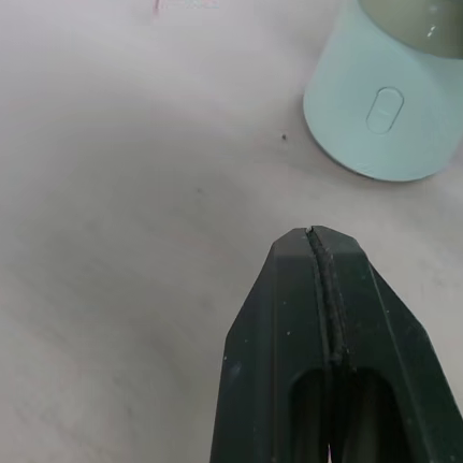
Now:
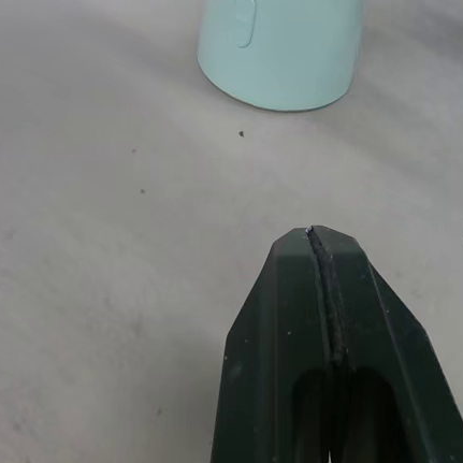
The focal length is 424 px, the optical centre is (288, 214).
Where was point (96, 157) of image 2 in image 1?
[160, 161]
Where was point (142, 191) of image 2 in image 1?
[202, 193]
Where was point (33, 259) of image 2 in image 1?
[118, 251]
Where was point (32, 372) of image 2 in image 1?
[128, 344]
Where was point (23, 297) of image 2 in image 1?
[113, 282]
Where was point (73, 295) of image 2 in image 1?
[153, 282]
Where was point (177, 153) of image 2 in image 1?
[229, 157]
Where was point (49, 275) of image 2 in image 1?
[132, 265]
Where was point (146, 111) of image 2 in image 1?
[200, 118]
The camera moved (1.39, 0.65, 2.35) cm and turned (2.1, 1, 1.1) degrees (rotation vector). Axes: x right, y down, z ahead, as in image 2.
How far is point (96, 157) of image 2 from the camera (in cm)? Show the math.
Same point in image 1: (160, 161)
Lens distortion: small
Corrected for the turn = (160, 161) rotated by (-2.1, -1, -1.1) degrees = (152, 179)
Disparity in x = 152 − 96 = 56 px
Pixels from centre = 152 − 288 = -136 px
Depth = (focal length × move right − pixels from centre × move ahead) ÷ disparity = (424 × 1.39 − (-136) × 2.35) ÷ 56 = (589.36 − (-319.6)) ÷ 56 = 908.96 ÷ 56 = 16.2 cm
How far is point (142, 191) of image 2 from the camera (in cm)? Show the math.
Same point in image 1: (202, 193)
Lens distortion: small
Corrected for the turn = (202, 193) rotated by (-2.1, -1, -1.1) degrees = (194, 210)
Disparity in x = 194 − 142 = 52 px
Pixels from centre = 194 − 288 = -94 px
Depth = (focal length × move right − pixels from centre × move ahead) ÷ disparity = (424 × 1.39 − (-94) × 2.35) ÷ 52 = (589.36 − (-220.9)) ÷ 52 = 810.26 ÷ 52 = 15.6 cm
